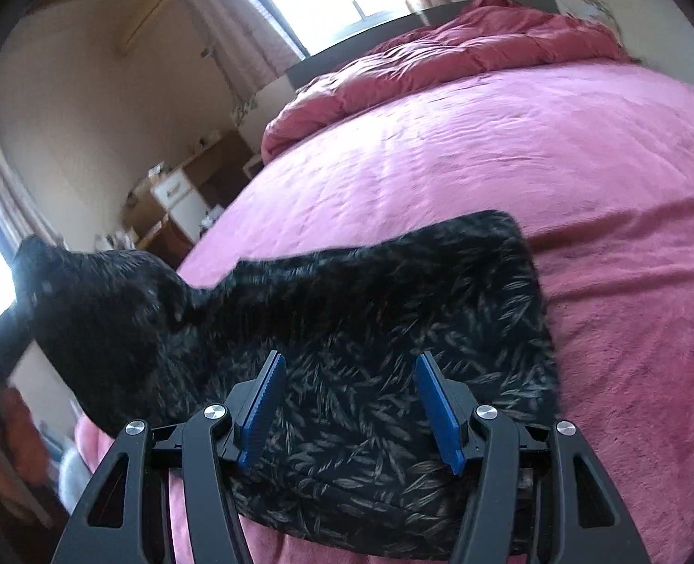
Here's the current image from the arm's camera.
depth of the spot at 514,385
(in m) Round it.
0.11

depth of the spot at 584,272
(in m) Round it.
0.13

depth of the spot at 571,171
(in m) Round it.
0.19

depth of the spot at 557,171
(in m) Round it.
0.20

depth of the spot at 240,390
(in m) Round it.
0.09

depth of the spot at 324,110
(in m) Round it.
1.00

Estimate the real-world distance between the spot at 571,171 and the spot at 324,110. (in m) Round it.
1.04

